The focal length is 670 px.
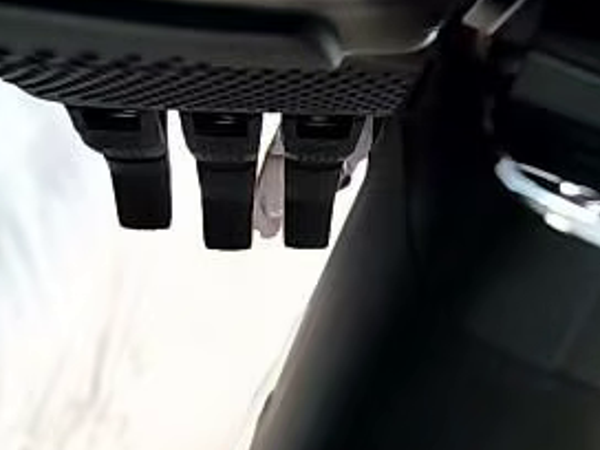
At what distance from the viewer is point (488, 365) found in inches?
2.67

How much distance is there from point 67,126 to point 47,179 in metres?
0.034

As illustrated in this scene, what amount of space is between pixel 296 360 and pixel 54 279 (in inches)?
12.00

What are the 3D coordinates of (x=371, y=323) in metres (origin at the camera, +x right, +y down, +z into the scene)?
(0.008, 0.011, 0.074)

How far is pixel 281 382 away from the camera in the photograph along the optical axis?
3.53 inches

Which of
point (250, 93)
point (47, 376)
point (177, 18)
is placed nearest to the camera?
point (177, 18)

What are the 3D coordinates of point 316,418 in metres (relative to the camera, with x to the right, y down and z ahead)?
(0.002, 0.024, 0.081)

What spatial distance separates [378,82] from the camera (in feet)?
0.273

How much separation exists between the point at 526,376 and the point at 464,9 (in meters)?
0.037

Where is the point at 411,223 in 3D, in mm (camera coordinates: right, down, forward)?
(12, 0, 70)

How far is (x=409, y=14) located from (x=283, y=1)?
0.039ft

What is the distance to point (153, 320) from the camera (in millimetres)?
497

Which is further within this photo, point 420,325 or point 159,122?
point 159,122

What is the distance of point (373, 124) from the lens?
12.3 cm

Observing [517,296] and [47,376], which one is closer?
[517,296]

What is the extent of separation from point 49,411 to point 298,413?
34.7 cm

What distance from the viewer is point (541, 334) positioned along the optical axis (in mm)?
66

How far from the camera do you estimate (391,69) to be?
8.0cm

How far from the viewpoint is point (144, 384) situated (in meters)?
0.541

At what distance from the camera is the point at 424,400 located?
71 mm

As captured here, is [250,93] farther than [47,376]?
No

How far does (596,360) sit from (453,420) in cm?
1.6

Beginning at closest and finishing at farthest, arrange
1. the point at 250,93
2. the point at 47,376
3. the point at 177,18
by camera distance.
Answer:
1. the point at 177,18
2. the point at 250,93
3. the point at 47,376
